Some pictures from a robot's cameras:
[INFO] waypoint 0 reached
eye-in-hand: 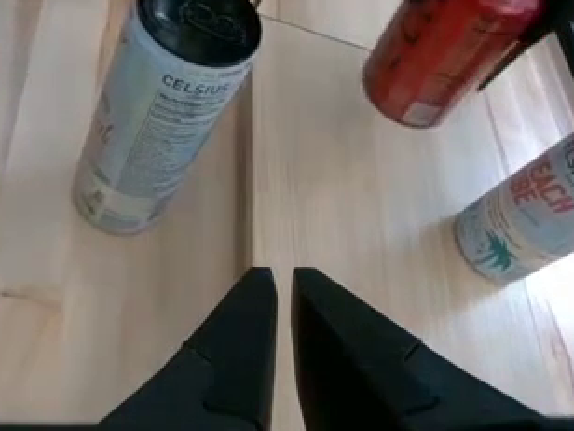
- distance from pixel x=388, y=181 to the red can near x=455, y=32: 11.2cm.
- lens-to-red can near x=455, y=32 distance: 32.5cm.
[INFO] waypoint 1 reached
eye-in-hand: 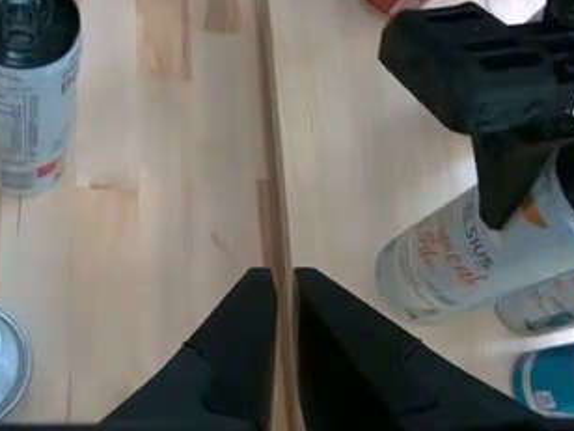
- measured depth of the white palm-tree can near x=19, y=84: 26.2cm.
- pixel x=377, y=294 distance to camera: 40.9cm.
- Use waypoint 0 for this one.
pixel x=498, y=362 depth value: 37.6cm.
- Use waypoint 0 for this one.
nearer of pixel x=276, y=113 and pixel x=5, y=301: Pixel x=5, y=301.
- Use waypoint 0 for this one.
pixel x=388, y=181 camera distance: 40.6cm.
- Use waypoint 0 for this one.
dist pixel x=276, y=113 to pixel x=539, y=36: 15.6cm.
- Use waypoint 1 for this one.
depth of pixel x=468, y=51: 19.2cm.
